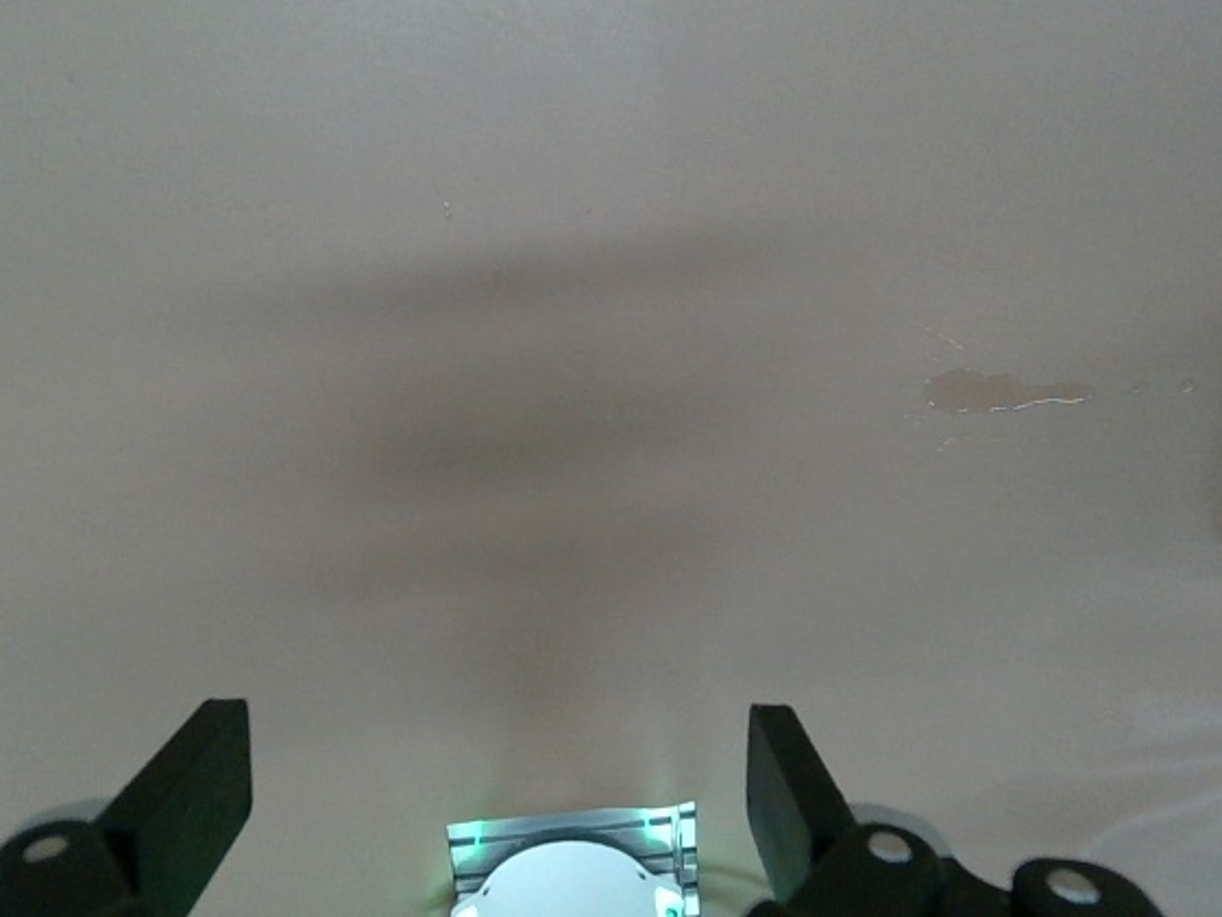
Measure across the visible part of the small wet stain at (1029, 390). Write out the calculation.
Actual size ≈ 11.1 cm
Edges: (926, 390), (1092, 390)
Size in the image = 1092 − 926 = 166 px
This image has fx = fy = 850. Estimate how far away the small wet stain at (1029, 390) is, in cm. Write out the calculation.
Distance from the camera = focal length × actual size ÷ size in the image = 850 × 11.1 ÷ 166 = 56.8 cm
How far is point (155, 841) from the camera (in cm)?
11.6
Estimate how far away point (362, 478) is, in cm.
53.9
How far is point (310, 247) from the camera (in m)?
0.49
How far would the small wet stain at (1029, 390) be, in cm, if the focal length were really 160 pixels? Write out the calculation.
Distance from the camera = focal length × actual size ÷ size in the image = 160 × 11.1 ÷ 166 = 10.7 cm
